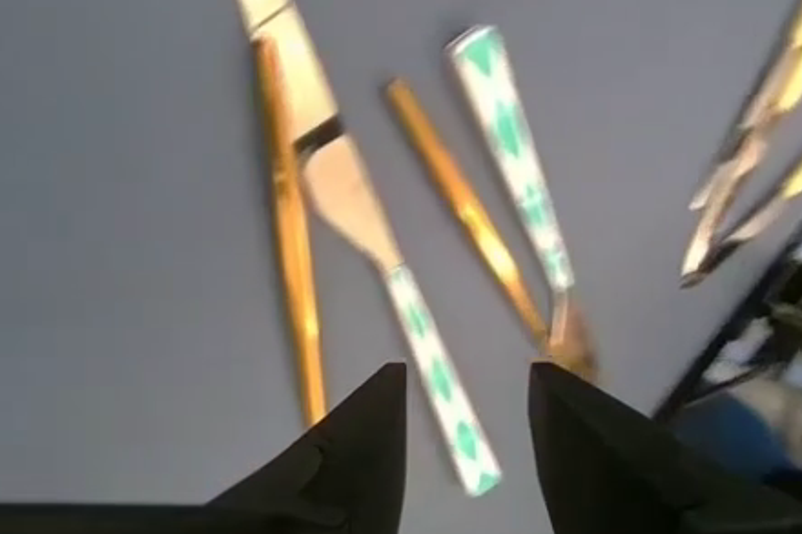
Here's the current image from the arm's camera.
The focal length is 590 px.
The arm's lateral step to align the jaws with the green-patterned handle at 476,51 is 1.0 centimeters to the right.
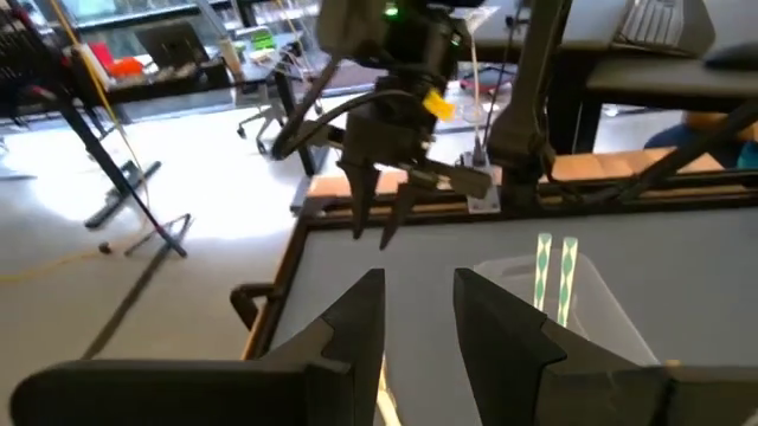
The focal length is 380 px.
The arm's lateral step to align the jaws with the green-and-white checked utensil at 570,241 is 20.5 centimeters to the right.
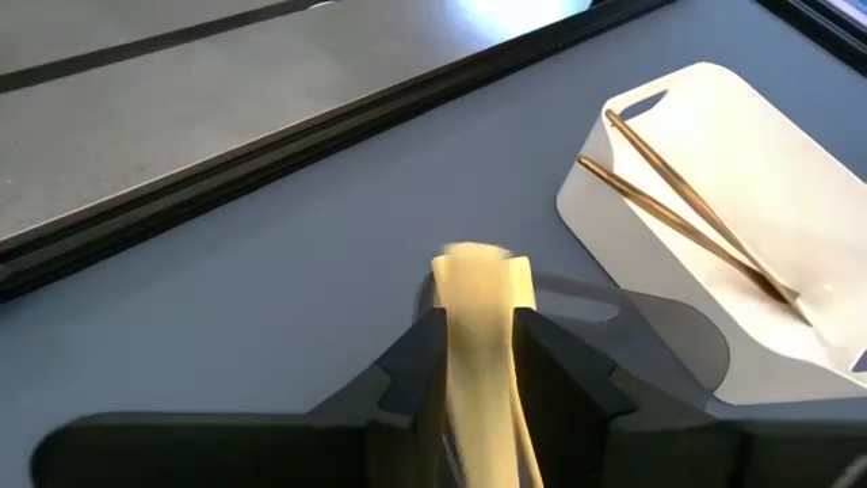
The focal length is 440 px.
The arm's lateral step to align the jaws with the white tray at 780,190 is 22.5 centimeters to the right.
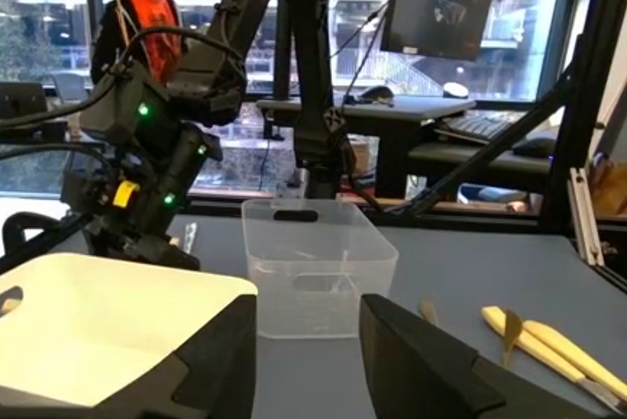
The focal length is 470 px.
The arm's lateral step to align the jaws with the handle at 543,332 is 24.6 centimeters to the right.
